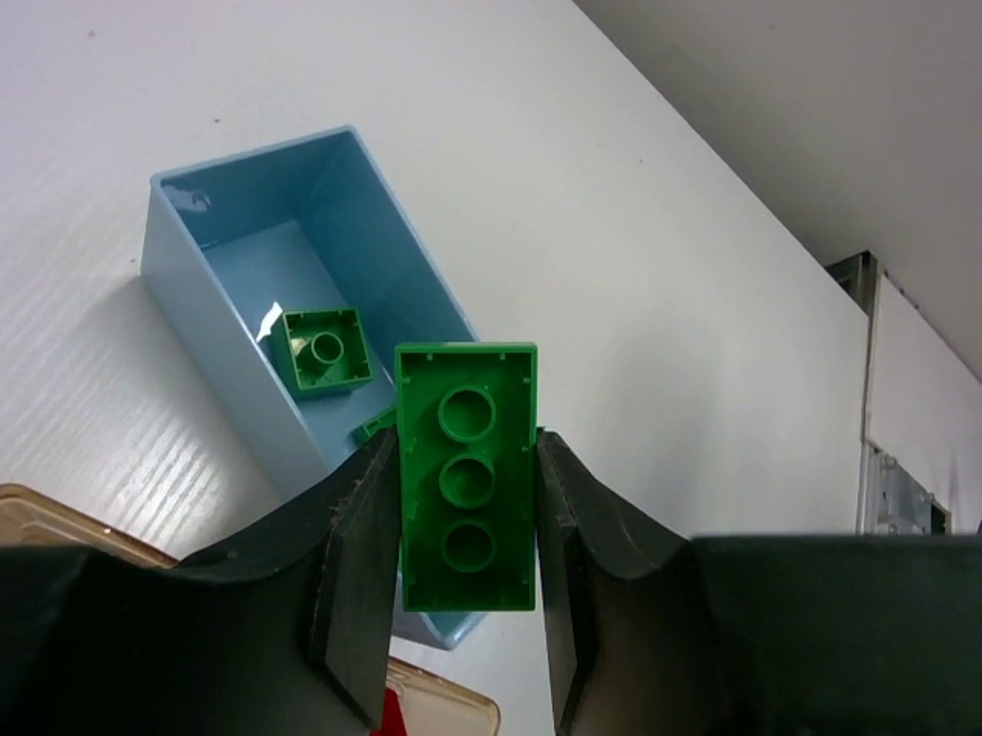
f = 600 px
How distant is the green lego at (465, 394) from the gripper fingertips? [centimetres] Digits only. 2.0
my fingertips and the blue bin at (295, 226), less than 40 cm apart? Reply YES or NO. YES
